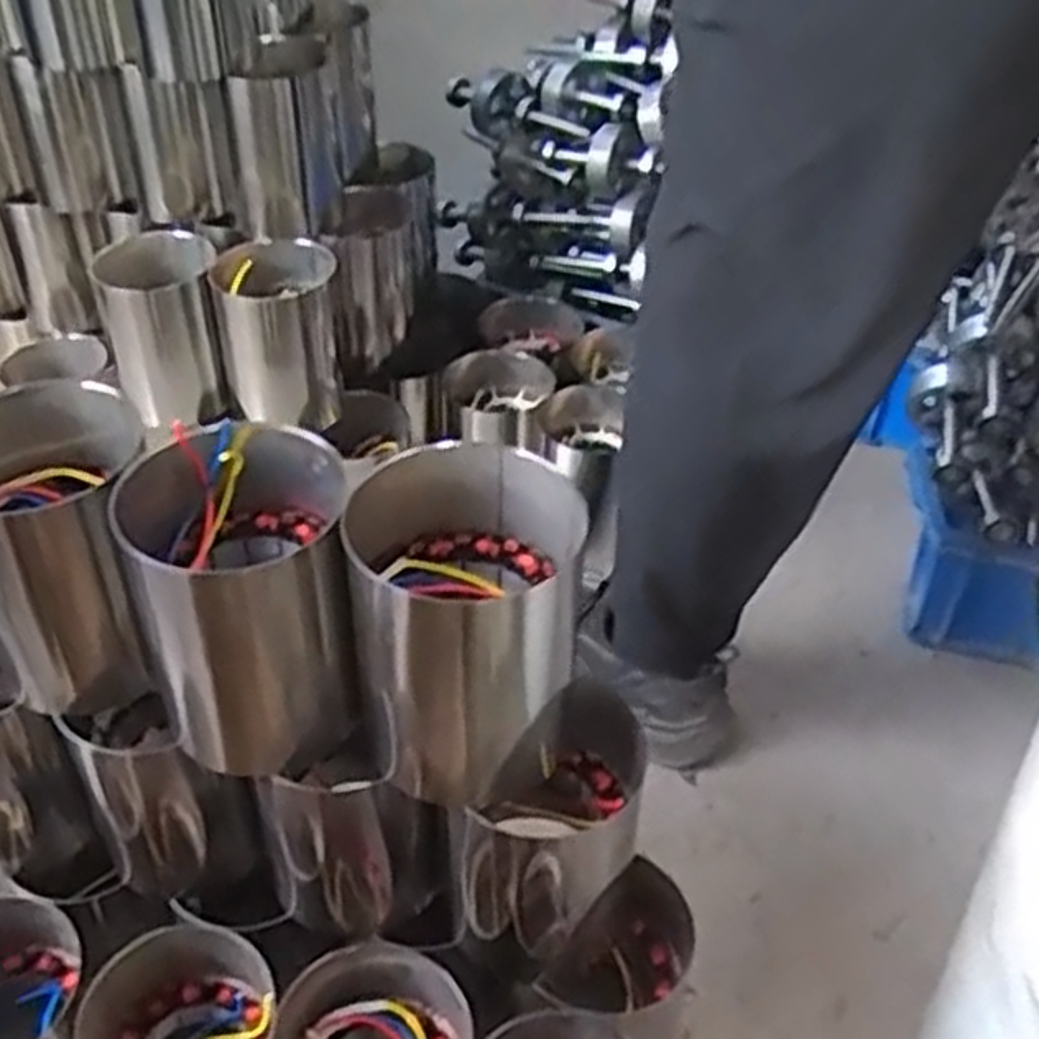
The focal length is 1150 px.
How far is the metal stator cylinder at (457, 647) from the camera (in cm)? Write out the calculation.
Opposite edges: (459, 442), (459, 808)
Physical size ≈ 20.2 cm
Size in pixels = 808 - 442 = 366 px
Depth = focal length · physical size / size in pixels = 1150 · 20.2 / 366 = 63.5 cm
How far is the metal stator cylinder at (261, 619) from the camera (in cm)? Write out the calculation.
Opposite edges: (250, 424), (250, 777)
Physical size ≈ 20.1 cm
Size in pixels = 777 - 424 = 353 px
Depth = focal length · physical size / size in pixels = 1150 · 20.1 / 353 = 65.5 cm
